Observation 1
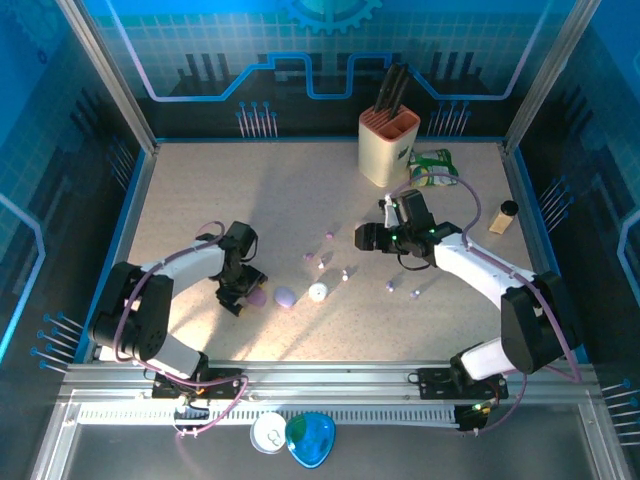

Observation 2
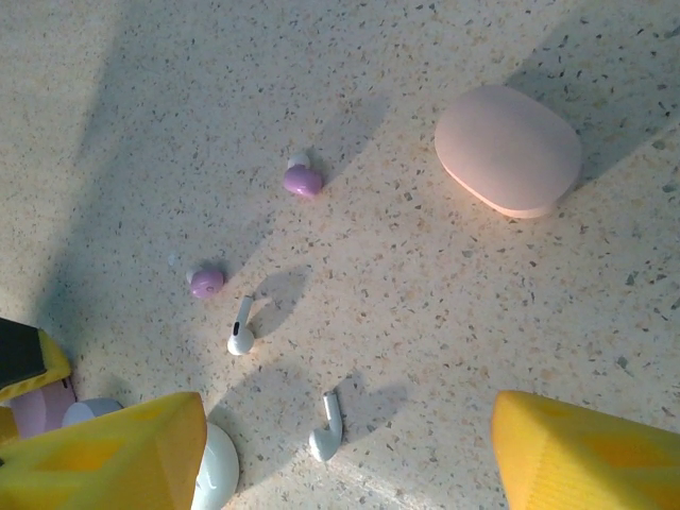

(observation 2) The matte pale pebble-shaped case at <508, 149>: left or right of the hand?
right

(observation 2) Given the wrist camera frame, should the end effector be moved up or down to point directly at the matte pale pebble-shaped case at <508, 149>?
up

